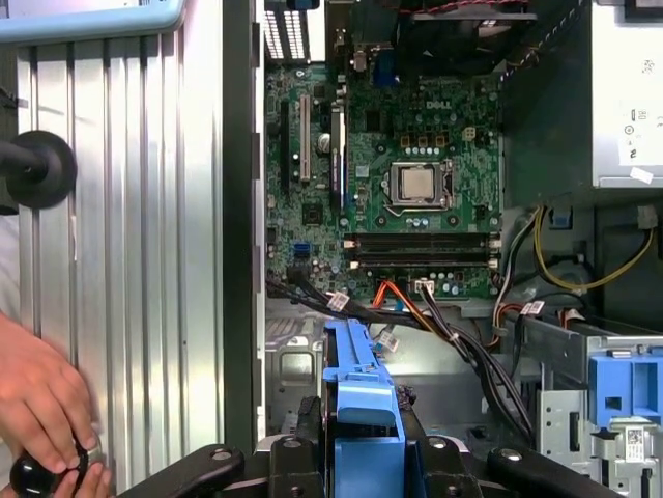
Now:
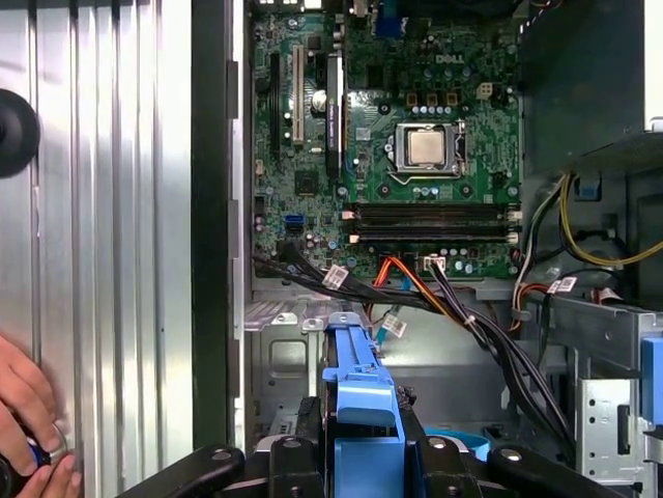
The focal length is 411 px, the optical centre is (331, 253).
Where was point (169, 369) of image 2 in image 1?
[191, 377]
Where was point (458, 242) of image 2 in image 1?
[445, 267]
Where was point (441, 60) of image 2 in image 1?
[431, 106]
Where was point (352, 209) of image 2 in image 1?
[353, 238]
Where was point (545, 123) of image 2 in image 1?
[521, 165]
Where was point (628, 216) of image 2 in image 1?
[596, 242]
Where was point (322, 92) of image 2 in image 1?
[326, 136]
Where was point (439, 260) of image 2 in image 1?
[428, 284]
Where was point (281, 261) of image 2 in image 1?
[290, 284]
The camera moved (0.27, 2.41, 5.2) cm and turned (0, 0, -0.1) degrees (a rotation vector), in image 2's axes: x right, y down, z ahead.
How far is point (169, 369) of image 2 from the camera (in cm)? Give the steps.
Same point in image 1: (191, 377)
Lens distortion: small
With the camera's turn undone = (191, 377) rotated by (0, 0, 0.1) degrees = (191, 377)
Parallax in x = 191 - 169 = 22 px
Pixels from centre = 191 - 331 = -140 px
Depth = (focal length * move right - pixels from centre * move ahead) / parallax = (411 * 0.27 - (-140) * 5.2) / 22 = (110.97 - (-728)) / 22 = 838.97 / 22 = 38.1 cm
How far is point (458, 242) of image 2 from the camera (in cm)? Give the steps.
Same point in image 1: (445, 267)
Lens distortion: small
With the camera's turn undone = (445, 267) rotated by (0, 0, 0.1) degrees = (445, 267)
Parallax in y = 267 - 242 = 25 px
Pixels from centre = 267 - 253 = 14 px
Depth = (focal length * move down - pixels from centre * move ahead) / parallax = (411 * 2.41 - 14 * 5.2) / 25 = (990.51 - 72.8) / 25 = 917.71 / 25 = 36.7 cm
